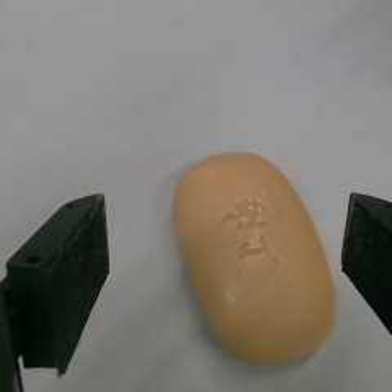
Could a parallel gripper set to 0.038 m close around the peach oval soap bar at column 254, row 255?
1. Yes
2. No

2

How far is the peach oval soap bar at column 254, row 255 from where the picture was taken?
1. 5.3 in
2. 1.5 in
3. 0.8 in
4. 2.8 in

1

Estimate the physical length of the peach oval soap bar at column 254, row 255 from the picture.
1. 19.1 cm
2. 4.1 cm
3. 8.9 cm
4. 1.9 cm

3

